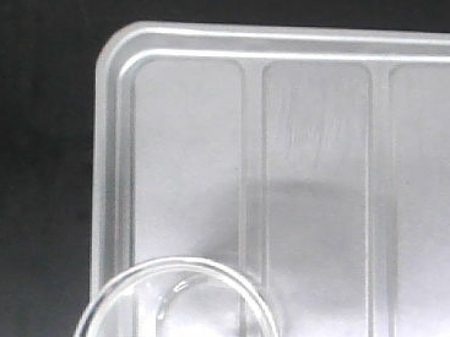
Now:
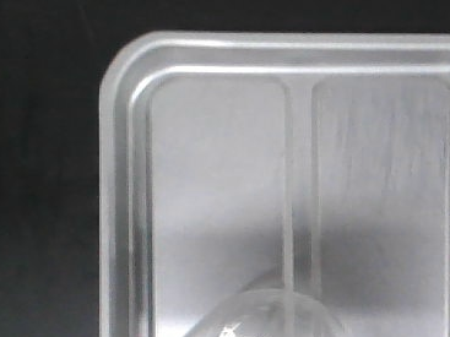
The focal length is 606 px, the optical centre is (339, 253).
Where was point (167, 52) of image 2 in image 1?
[149, 37]
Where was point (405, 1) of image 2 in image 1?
[335, 5]
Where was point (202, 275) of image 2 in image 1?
[174, 212]
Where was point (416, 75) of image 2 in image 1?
[343, 62]
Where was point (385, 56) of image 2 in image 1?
[319, 47]
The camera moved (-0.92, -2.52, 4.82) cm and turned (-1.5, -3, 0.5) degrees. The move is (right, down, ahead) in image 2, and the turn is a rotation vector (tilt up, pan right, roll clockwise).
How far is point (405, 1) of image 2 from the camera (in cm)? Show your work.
Same point in image 1: (335, 5)
Lens distortion: small
Without the rotation = (335, 5) rotated by (1.5, 3, -0.5) degrees = (365, -14)
Parallax in x = 365 - 405 = -40 px
Pixels from centre = 365 - 339 = 26 px
Depth = (focal length * move right - pixels from centre * move ahead) / parallax = (606 * (-0.92) - 26 * 4.82) / (-40) = (-557.52 - 125.32) / (-40) = -682.84 / (-40) = 17.1 cm
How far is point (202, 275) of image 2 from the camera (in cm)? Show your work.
Same point in image 1: (174, 212)
Lens distortion: small
Without the rotation = (174, 212) rotated by (1.5, 3, -0.5) degrees = (207, 198)
Parallax in y = 198 - 275 = -77 px
Pixels from centre = 198 - 253 = -55 px
Depth = (focal length * move down - pixels from centre * move ahead) / parallax = (606 * (-2.52) - (-55) * 4.82) / (-77) = (-1527.12 - (-265.1)) / (-77) = -1262.02 / (-77) = 16.4 cm
